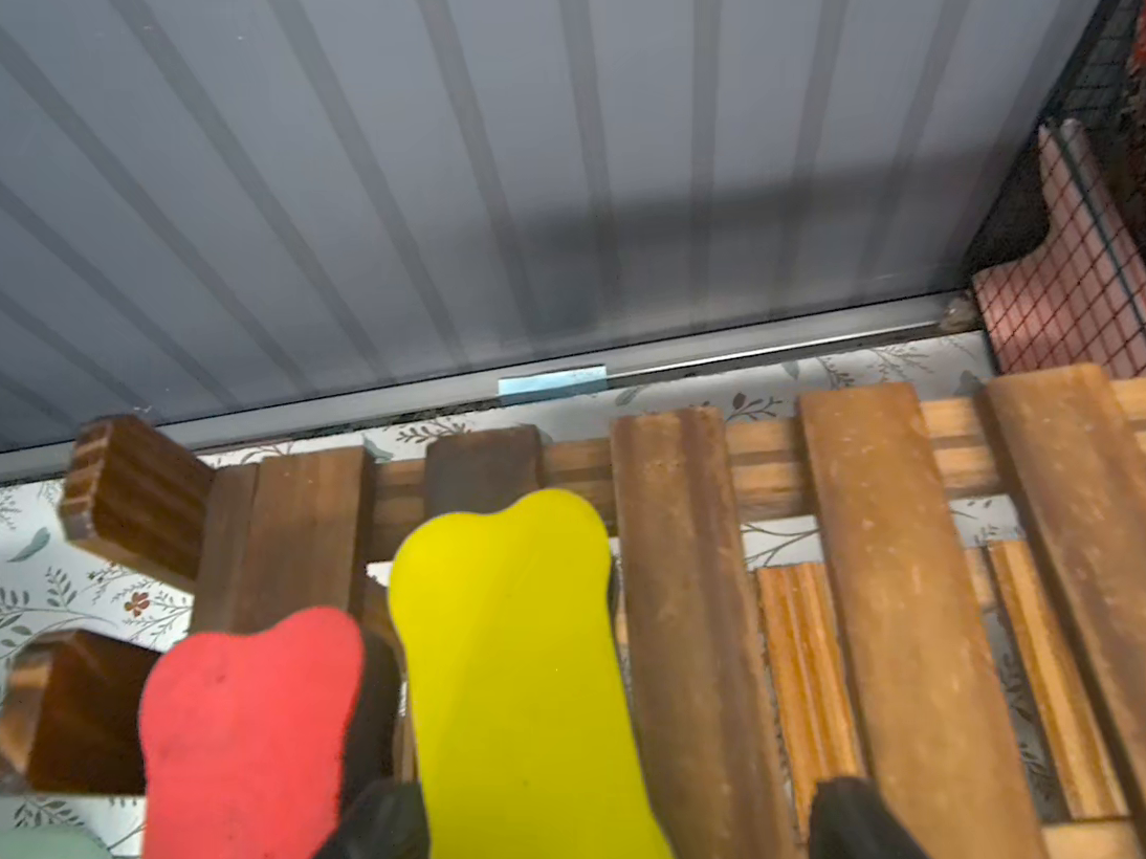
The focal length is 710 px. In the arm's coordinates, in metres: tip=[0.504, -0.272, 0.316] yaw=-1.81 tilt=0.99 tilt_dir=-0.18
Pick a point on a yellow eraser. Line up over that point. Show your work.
Yellow eraser: pixel (527, 746)
Where the gripper would land: (611, 816)
Gap right in the picture ~ -0.012 m
Gap up in the picture ~ 0.008 m
Picture right, in the arm's axes = (cos(yaw), sin(yaw)) = (cos(-1.81), sin(-1.81)) = (-0.237, -0.972)
Picture up, in the arm's axes = (-sin(yaw), cos(yaw)) = (0.972, -0.237)
Move = gap right * picture right + gap up * picture up = -0.012 * (-0.237, -0.972) + 0.008 * (0.972, -0.237) = (0.011, 0.010) m
New position = tip + move = (0.504, -0.272) + (0.011, 0.010) = (0.515, -0.262) m
Length of the move = sqrt(0.011**2 + 0.010**2) = 0.015 m
Lined up already (within 0.02 m)? 0.015 < 0.02, so yes
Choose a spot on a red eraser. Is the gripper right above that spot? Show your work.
Red eraser: pixel (242, 809)
Where the gripper would land: (611, 816)
Gap right in the picture ~ -0.058 m
Gap up in the picture ~ 0.001 m
Picture right, in the arm's axes = (cos(yaw), sin(yaw)) = (cos(-1.81), sin(-1.81)) = (-0.237, -0.972)
Picture up, in the arm's axes = (-sin(yaw), cos(yaw)) = (0.972, -0.237)
Move = gap right * picture right + gap up * picture up = -0.058 * (-0.237, -0.972) + 0.001 * (0.972, -0.237) = (0.015, 0.056) m
New position = tip + move = (0.504, -0.272) + (0.015, 0.056) = (0.519, -0.216) m
Length of the move = sqrt(0.015**2 + 0.056**2) = 0.058 m
Lined up (within 0.02 m)? 0.058 >= 0.02, so no
